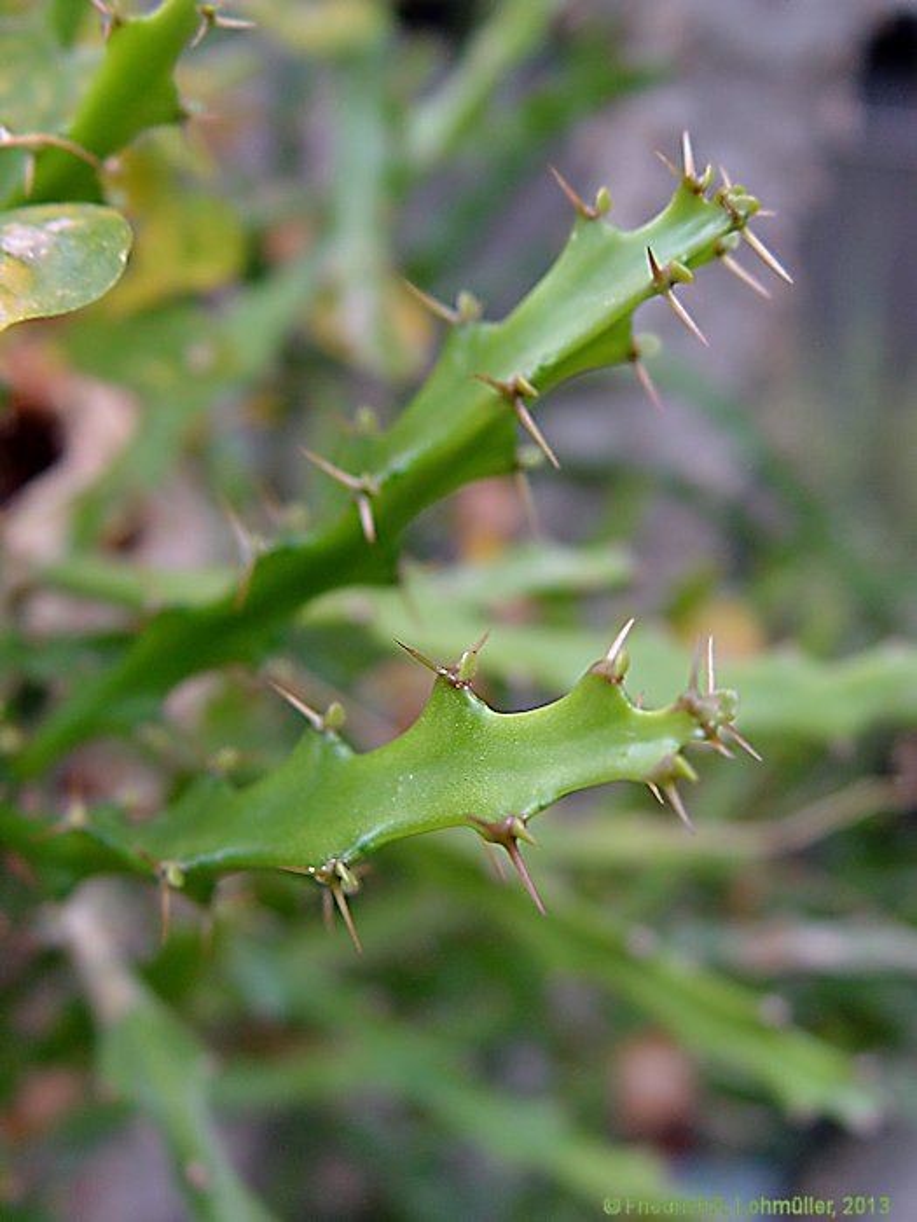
Input: Kindly provide the distance between the thorn located at (243, 554) and the green plant segment located at (427, 447). Answer in millimeters. Format: JSON
Output: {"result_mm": 38}
Input: Please tell me how long the thorn located at (243, 554) is. Answer in millimeters. Format: JSON
Output: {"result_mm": 13}
